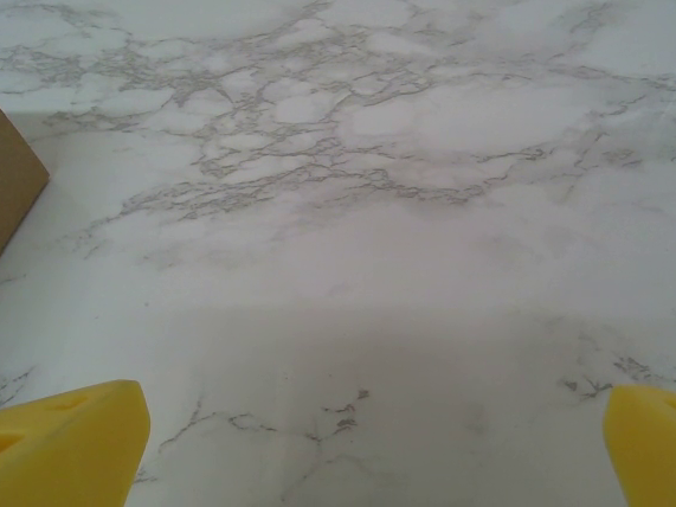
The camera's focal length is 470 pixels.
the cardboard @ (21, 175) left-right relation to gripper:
left
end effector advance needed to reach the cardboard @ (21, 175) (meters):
0.12
